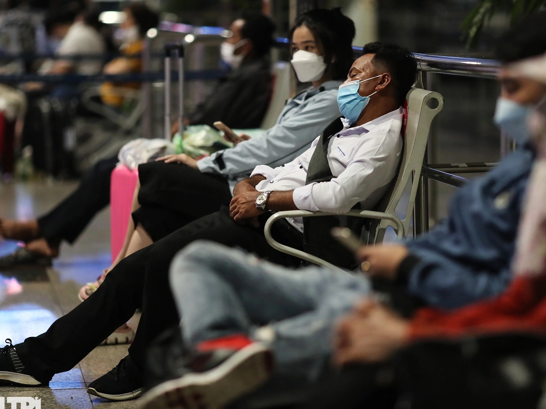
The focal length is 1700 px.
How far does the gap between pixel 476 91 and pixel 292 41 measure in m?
19.3

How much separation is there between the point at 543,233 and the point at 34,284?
5583 millimetres

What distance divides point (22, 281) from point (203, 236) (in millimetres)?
3231

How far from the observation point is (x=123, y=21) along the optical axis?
615 inches

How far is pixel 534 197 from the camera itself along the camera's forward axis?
3249 millimetres

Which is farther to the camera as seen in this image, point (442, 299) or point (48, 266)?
point (48, 266)

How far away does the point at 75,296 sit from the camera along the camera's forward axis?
812 centimetres

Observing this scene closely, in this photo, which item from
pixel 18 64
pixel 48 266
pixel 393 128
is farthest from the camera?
pixel 18 64

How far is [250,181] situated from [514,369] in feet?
11.9

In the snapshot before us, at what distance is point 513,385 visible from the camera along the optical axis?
3021 millimetres

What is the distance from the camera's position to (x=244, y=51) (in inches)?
388

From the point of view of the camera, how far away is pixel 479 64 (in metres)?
5.31

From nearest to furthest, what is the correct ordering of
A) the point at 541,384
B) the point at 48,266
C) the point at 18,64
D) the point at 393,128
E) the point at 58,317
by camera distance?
the point at 541,384 → the point at 393,128 → the point at 58,317 → the point at 48,266 → the point at 18,64

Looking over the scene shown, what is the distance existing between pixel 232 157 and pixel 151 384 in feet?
11.7

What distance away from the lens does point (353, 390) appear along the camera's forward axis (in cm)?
317

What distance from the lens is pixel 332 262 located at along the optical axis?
5.65m

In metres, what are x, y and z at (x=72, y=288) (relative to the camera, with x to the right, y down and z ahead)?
(-0.99, 0.42, 8.39)

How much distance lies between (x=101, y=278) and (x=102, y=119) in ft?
29.0

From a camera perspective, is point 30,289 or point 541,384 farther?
point 30,289

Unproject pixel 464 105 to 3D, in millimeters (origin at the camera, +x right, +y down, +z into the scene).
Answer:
(2899, -1502, 25681)

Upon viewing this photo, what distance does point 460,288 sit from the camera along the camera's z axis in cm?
347

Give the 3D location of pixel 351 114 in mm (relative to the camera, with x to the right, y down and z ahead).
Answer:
(272, -314, 5920)

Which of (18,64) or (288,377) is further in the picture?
(18,64)
